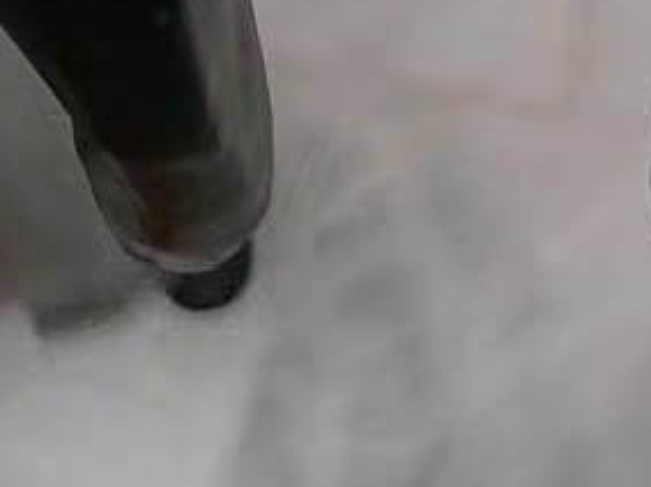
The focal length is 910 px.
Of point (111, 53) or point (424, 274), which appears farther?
point (424, 274)

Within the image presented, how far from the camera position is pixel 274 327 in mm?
606

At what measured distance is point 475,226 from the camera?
61.9 cm

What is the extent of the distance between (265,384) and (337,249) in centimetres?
10.1

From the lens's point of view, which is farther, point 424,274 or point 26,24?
point 424,274

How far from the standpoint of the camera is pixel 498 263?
0.615 m

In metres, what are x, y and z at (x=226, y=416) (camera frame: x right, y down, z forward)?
(-0.063, 0.113, 0.596)

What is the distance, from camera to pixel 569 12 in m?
0.644

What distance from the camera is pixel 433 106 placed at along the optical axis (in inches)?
24.82

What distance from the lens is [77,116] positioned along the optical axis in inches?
2.70

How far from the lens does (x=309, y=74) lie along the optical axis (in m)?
0.632

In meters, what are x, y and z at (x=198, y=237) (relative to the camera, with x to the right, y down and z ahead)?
(-0.012, 0.000, 0.087)

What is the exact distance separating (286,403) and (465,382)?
0.392 feet

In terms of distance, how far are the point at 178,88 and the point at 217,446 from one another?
0.550 metres

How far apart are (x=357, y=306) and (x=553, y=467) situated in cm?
16.8

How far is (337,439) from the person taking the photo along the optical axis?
595mm

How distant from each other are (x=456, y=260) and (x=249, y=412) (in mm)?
170

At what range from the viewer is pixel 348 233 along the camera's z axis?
2.022 feet

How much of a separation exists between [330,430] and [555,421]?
151 mm

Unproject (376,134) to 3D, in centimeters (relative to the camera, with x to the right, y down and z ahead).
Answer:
(3.6, -7.5, 62.7)

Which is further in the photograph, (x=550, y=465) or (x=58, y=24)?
(x=550, y=465)
